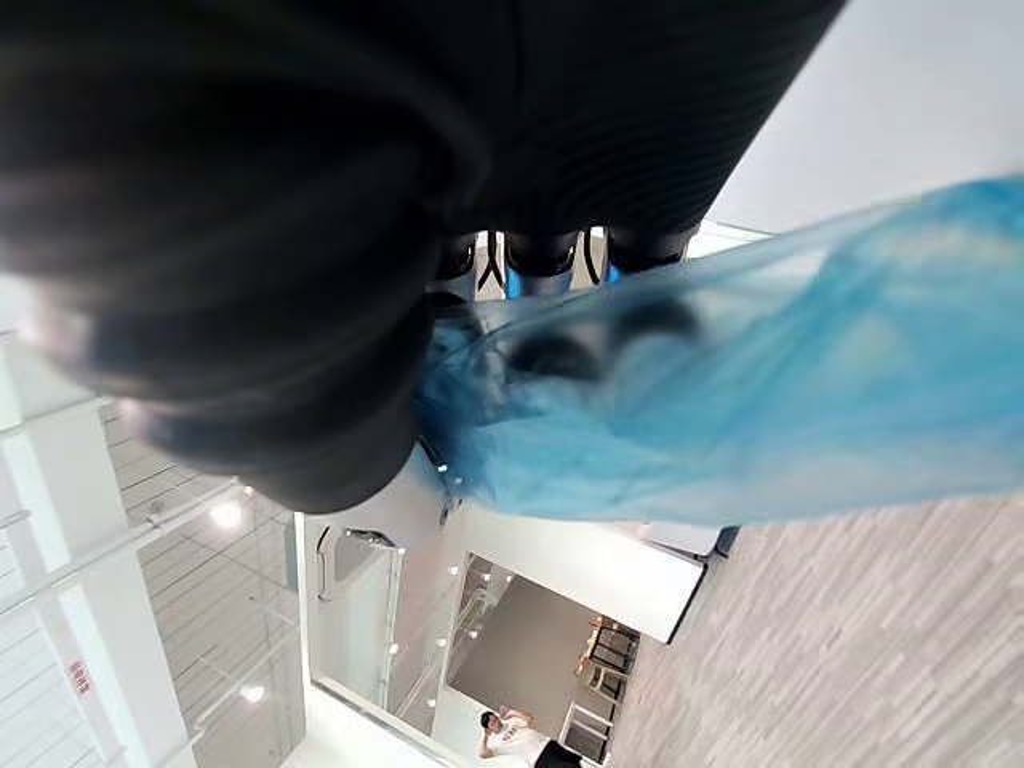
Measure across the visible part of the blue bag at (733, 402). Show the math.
Physical size ~ 5.6 cm
Edge pixels: (715, 254), (749, 523)
Size in pixels = sqrt((749 - 715)**2 + (523 - 254)**2) = 271 px
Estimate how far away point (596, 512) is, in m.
0.108
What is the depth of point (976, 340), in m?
0.082
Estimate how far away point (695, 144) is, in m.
0.064
